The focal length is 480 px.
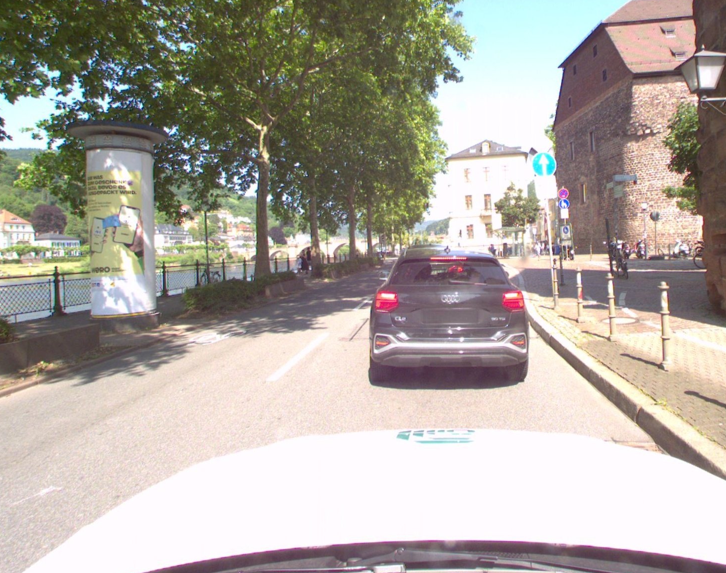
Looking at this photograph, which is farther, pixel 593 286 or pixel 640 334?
pixel 593 286

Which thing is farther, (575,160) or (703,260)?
(575,160)

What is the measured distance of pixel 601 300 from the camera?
9.84 metres

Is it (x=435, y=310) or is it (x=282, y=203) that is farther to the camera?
(x=282, y=203)

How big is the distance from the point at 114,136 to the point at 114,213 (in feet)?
5.23

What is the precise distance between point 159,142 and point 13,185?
39.1 ft

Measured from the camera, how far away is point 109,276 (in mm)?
10757

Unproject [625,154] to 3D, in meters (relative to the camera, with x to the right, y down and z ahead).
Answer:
(21.78, -10.77, 36.62)

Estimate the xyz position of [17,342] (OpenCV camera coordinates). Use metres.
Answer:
(-4.71, 0.72, 7.56)

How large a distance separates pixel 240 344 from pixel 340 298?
6.93 m

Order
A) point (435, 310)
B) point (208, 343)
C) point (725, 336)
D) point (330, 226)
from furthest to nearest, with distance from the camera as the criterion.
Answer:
1. point (330, 226)
2. point (208, 343)
3. point (725, 336)
4. point (435, 310)

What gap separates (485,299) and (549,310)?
186 inches

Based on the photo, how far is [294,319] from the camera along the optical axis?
1146 centimetres

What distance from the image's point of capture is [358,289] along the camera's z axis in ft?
59.6

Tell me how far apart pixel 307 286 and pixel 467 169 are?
166 feet

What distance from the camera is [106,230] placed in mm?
10688

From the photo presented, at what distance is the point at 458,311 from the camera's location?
202 inches

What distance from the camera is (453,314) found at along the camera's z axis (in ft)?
16.4

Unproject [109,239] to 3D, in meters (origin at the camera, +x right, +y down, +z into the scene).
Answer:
(-5.08, -1.01, 10.70)

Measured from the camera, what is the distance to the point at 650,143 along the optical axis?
34.8 meters

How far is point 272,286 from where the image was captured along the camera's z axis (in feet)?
58.9

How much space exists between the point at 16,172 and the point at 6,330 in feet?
50.8

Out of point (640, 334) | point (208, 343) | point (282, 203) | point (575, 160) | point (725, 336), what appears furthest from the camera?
point (575, 160)
